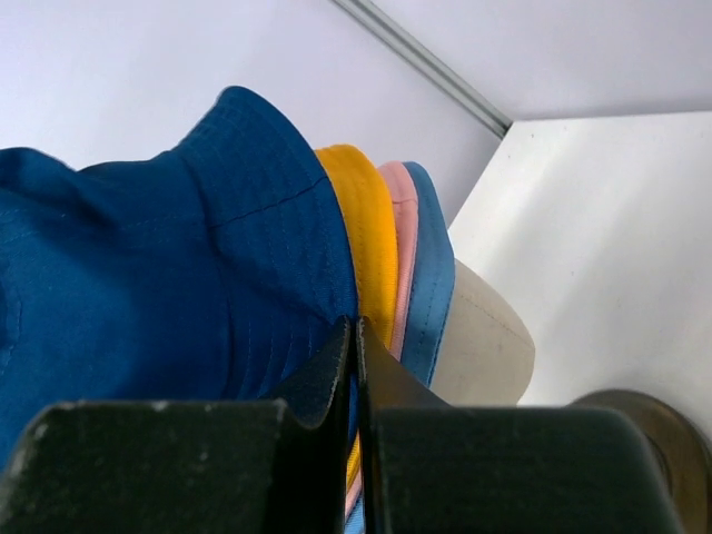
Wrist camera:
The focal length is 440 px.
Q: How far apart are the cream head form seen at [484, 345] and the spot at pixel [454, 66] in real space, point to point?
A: Around 67.6 centimetres
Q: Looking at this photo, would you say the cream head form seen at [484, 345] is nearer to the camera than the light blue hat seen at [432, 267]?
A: No
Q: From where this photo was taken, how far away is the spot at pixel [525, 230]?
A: Around 63.8 centimetres
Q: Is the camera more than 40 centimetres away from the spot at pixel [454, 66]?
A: Yes
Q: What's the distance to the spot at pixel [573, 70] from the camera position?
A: Around 56.3 centimetres
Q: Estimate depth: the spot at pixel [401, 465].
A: Around 3.1 centimetres
